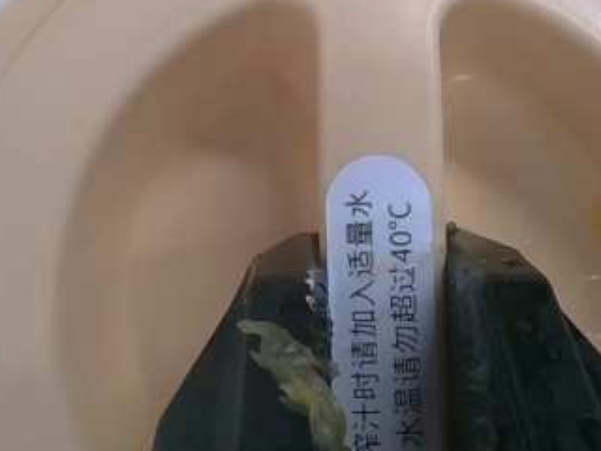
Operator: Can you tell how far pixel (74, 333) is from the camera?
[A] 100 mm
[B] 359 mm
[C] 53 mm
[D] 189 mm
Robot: A
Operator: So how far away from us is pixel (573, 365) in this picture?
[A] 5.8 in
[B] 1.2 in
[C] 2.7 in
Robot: C
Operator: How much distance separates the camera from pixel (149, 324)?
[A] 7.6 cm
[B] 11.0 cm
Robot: B
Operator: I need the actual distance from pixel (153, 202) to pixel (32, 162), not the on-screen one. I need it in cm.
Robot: 1.9 cm.
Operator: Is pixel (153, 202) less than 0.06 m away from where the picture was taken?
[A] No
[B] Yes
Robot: A
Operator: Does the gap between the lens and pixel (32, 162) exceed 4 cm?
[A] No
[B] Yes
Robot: B
